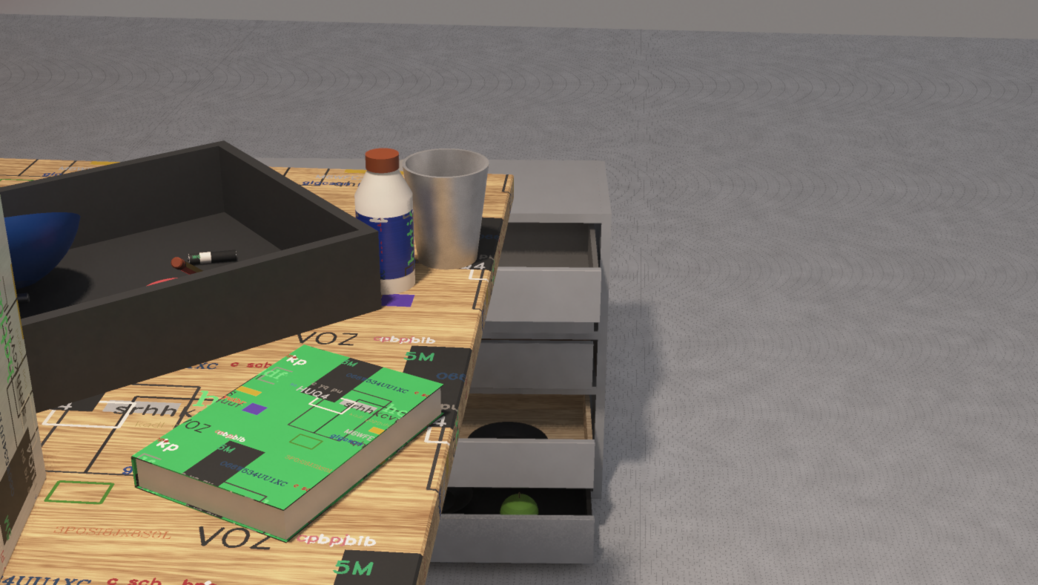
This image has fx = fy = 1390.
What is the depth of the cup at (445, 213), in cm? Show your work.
True span ~ 11.9 cm
Endpoints: (445, 148), (445, 269)
Apparent span = 269 - 148 = 121 px
Distance from the camera = focal length * true span / apparent span = 1390 * 11.9 / 121 = 136.7 cm
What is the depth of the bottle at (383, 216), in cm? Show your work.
True span ~ 13.3 cm
Endpoints: (381, 148), (387, 294)
Apparent span = sqrt((387 - 381)**2 + (294 - 148)**2) = 146 px
Distance from the camera = focal length * true span / apparent span = 1390 * 13.3 / 146 = 126.6 cm
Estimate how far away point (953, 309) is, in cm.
320.9
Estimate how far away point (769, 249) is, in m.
3.517
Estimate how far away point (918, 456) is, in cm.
262.6
